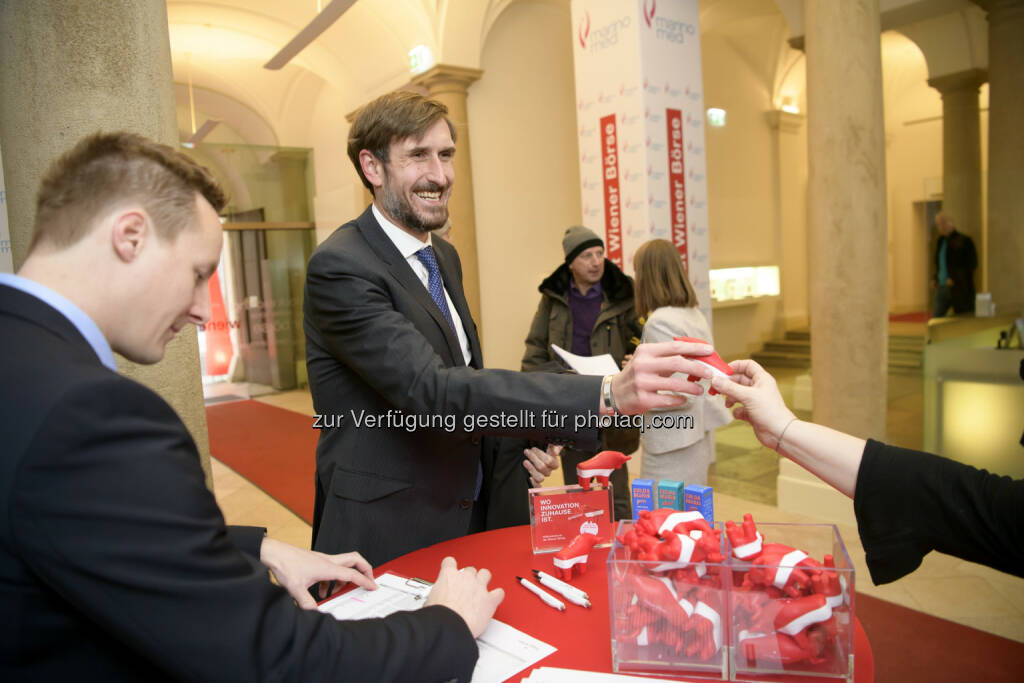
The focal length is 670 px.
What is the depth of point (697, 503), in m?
1.55
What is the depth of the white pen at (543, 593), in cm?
144.4
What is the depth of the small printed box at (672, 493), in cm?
157.5
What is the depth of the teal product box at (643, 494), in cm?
161.5
